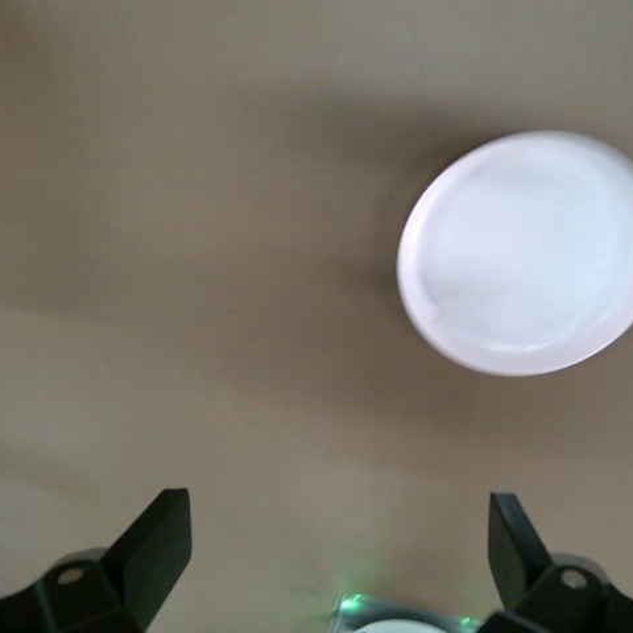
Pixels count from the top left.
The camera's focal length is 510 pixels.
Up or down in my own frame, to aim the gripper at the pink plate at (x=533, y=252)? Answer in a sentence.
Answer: In the gripper's frame, the vertical direction toward the pink plate at (x=533, y=252) is up.
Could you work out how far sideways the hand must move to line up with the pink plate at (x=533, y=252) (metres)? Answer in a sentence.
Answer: The sideways correction needed to align the end effector with the pink plate at (x=533, y=252) is 0.131 metres to the right.
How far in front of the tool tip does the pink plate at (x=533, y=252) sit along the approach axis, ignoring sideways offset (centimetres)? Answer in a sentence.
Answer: Only counting the approach direction, the pink plate at (x=533, y=252) is forward of the fingertip plane by 23.1 centimetres.
